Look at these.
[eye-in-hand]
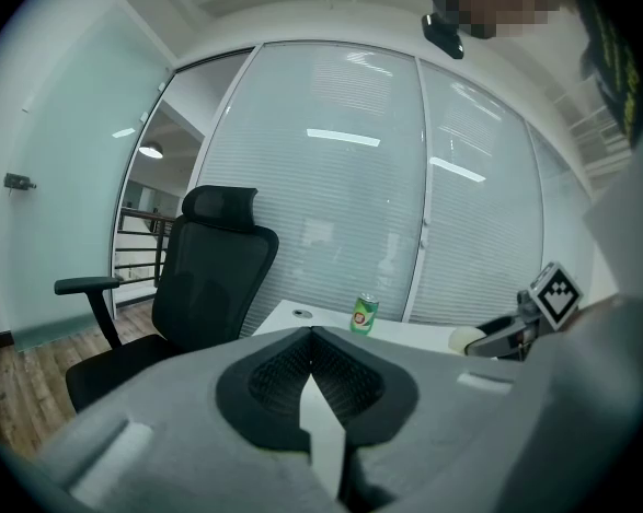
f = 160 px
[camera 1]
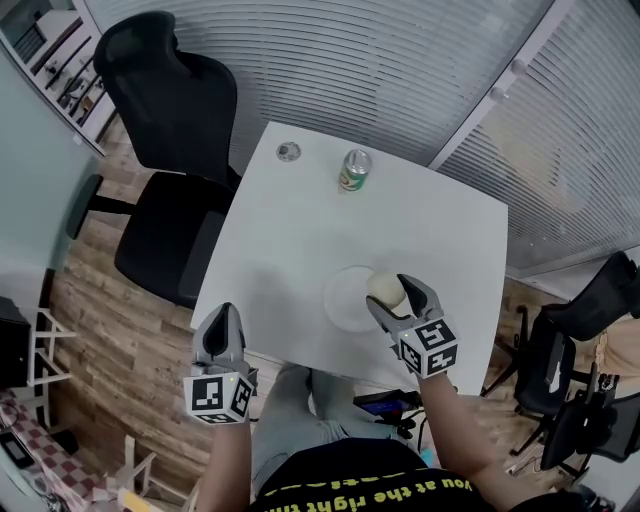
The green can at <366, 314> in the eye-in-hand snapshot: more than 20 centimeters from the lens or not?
yes
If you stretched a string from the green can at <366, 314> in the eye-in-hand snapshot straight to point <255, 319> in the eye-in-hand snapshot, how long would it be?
50.1 centimeters
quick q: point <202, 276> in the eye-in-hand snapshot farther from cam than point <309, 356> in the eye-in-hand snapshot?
yes
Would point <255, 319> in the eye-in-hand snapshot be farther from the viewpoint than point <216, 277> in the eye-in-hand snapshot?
yes
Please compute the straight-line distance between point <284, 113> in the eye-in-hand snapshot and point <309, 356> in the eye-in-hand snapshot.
96.7 centimeters
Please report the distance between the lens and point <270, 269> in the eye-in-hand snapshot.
68.2 centimeters
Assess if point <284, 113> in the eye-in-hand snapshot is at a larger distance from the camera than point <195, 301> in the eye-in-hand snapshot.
yes
